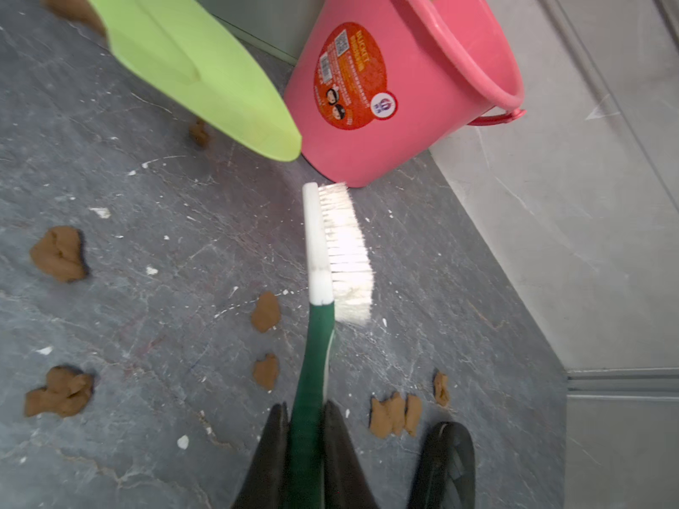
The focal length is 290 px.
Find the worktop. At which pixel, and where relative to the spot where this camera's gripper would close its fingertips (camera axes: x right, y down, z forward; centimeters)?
(138, 286), offset (-13.4, -3.0, 9.4)

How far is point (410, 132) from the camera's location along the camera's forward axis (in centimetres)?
27.8

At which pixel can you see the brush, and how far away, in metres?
(331,250), 0.129 metres

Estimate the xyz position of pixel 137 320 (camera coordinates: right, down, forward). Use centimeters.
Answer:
(-14.0, 4.2, 18.2)

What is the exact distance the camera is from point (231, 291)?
0.23 meters

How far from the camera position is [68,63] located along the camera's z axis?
20.2 centimetres

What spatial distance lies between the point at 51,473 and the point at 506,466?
0.48 m

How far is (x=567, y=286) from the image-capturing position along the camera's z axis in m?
0.59

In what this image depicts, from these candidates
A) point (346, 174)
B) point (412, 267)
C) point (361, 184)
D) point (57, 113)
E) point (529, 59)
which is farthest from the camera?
point (529, 59)

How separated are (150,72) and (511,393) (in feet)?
1.82

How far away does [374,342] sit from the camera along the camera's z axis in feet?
1.04

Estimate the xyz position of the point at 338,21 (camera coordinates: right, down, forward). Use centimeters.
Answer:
(-0.3, -18.3, 24.2)

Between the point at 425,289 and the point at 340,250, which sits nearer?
the point at 340,250

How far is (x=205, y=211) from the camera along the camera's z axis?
0.780 ft

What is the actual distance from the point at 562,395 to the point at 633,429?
100 millimetres

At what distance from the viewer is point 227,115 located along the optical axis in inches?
4.19

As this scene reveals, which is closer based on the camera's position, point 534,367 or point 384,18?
point 384,18

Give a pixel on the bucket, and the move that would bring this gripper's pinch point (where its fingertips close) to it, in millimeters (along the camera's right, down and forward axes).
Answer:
(424,140), offset (92, -156, 198)

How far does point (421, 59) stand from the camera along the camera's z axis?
0.22 meters

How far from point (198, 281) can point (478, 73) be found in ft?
0.83
